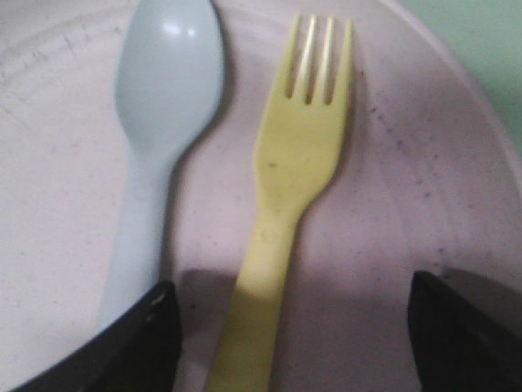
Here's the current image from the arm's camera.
Test item: indicate whether the spoon seen at (x=169, y=80) is located left or right of the gripper. Return JSON. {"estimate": "left"}
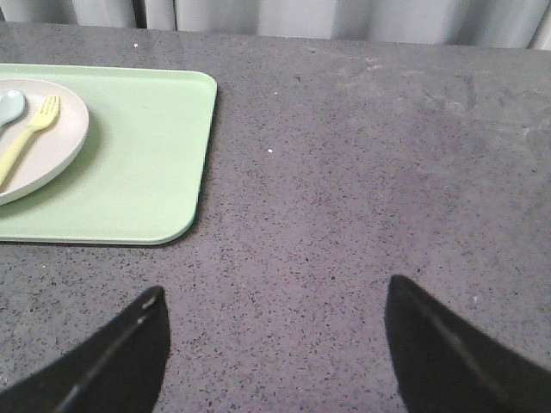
Test item: indicate whether the plate seen at (x=54, y=146) is located left or right of the gripper. Return JSON. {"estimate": "left"}
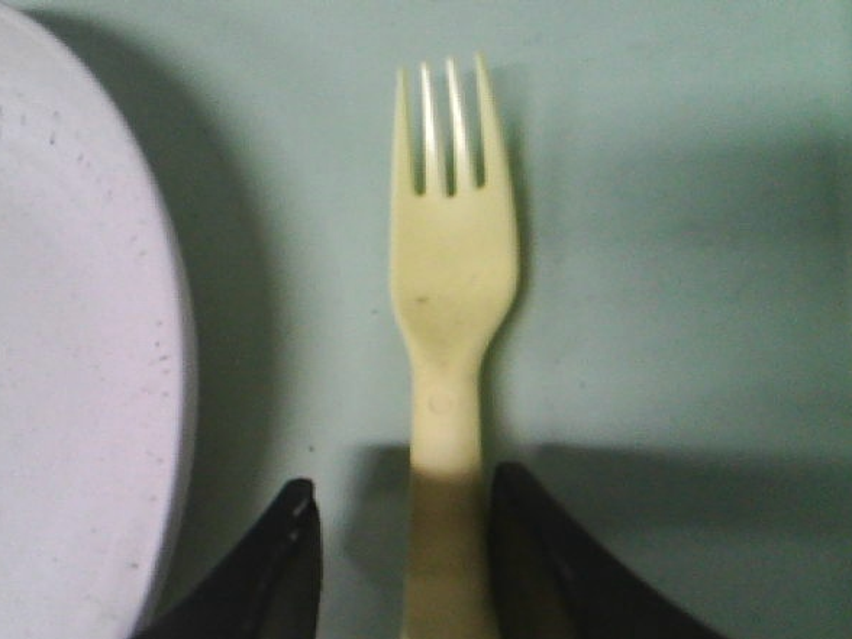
Test item: indicate whether the plate seen at (x=65, y=376) is located left or right of the gripper. Return JSON. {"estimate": "left"}
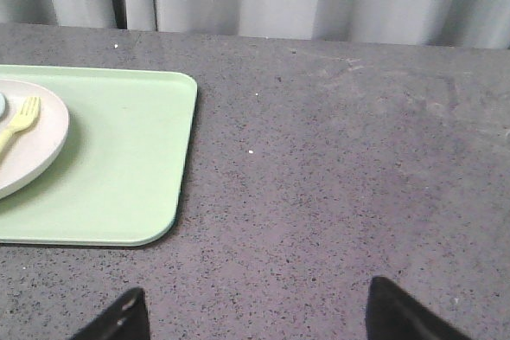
Test item: indicate whether the tray seen at (x=109, y=192) is located left or right of the gripper. Return JSON. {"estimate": "left"}
